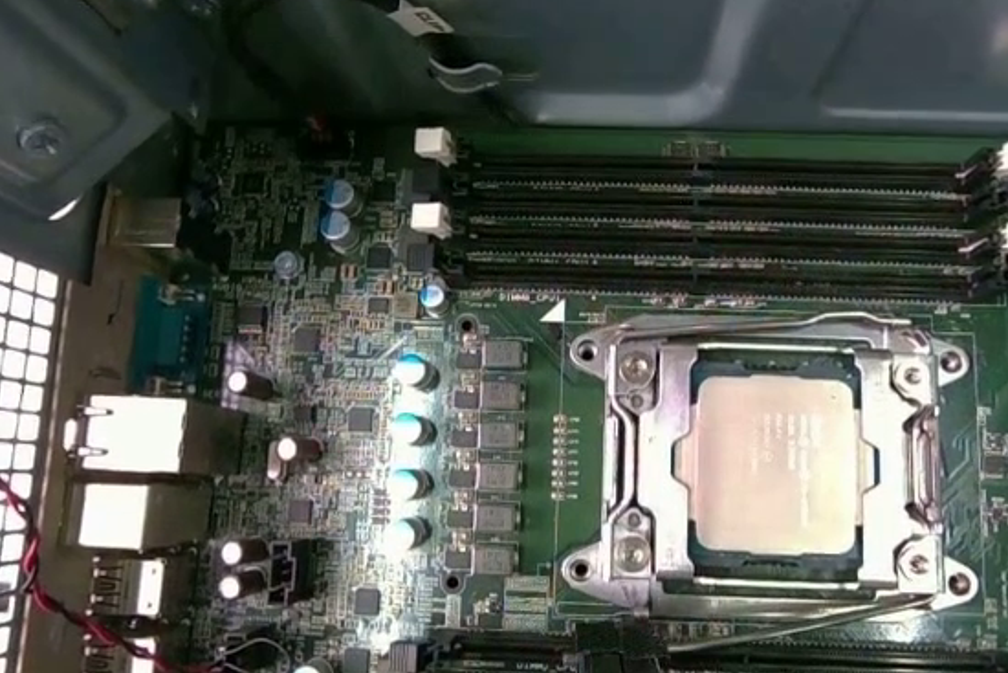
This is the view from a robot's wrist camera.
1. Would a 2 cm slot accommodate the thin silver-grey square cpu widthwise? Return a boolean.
false
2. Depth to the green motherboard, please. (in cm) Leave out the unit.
19
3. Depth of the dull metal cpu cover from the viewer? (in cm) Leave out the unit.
18
